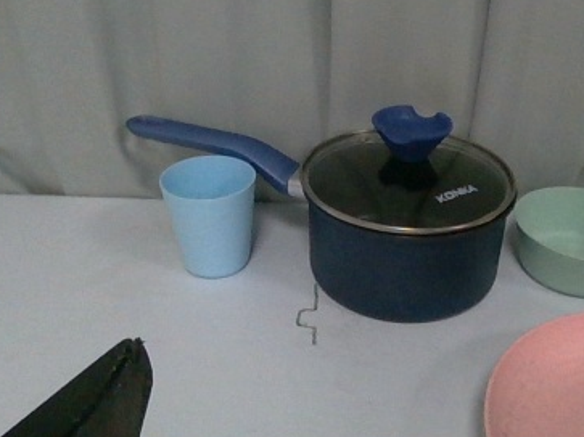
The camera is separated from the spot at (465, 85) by 549 millimetres.
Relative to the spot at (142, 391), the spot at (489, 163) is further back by 420 millimetres.
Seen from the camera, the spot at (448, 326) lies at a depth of 493 millimetres.
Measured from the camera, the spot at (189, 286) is 545 millimetres away.
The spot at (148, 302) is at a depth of 531 millimetres.
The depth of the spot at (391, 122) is 492 millimetres.
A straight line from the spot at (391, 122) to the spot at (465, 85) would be 103 millimetres long.
